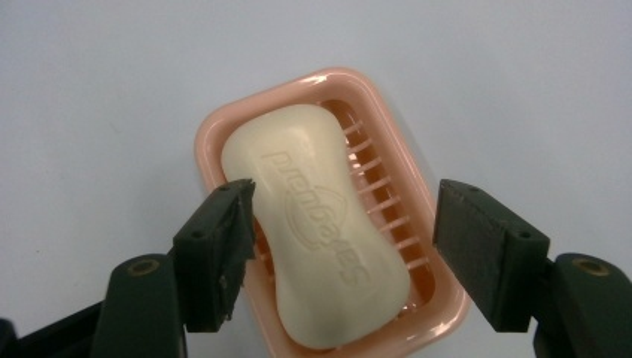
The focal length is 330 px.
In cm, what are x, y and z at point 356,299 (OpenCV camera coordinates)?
(1.5, 4.4, 11.9)

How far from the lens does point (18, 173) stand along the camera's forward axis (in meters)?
0.160

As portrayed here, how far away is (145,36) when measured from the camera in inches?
7.02

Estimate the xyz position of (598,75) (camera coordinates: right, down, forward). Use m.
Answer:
(0.169, -0.062, 0.192)

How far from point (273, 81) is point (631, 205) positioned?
20.8 cm

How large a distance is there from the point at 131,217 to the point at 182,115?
5.7 cm

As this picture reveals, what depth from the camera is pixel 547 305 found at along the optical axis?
0.064 metres

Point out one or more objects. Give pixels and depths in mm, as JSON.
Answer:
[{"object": "cream soap bar", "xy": [316, 224], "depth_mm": 123}, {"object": "glossy pink plastic soap dish", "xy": [388, 127], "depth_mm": 145}]

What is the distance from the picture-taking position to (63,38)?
0.175 meters

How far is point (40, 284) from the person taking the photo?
15.1 cm

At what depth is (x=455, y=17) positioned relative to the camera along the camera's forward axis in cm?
19.3

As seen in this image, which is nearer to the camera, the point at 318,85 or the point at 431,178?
the point at 318,85

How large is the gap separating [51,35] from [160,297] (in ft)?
0.636

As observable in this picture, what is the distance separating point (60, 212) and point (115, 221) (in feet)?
0.089

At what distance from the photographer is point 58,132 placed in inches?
6.49

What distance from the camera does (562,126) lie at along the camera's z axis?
7.25 inches

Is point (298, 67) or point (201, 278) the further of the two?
point (298, 67)
